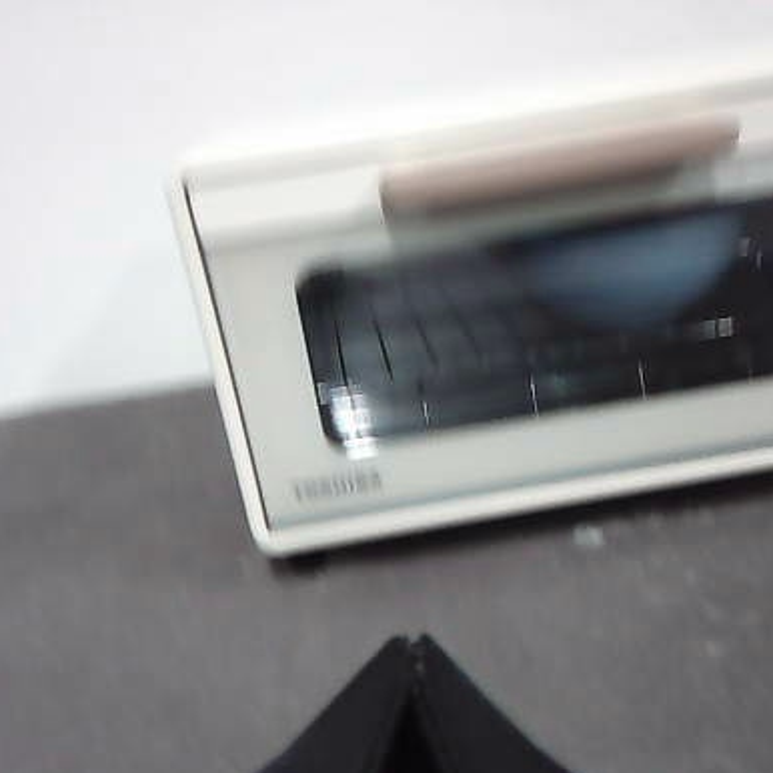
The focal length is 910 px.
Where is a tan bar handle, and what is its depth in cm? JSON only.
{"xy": [477, 179], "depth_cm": 33.8}
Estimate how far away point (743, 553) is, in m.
0.421
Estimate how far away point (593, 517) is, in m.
0.468
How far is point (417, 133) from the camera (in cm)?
34.4
